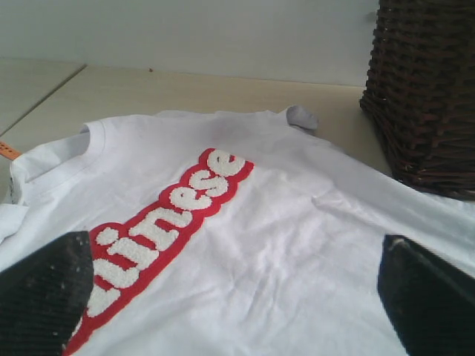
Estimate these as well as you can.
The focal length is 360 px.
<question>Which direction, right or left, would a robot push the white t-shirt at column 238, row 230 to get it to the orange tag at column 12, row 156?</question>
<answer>left</answer>
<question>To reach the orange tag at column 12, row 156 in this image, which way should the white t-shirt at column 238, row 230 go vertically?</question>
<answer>up</answer>
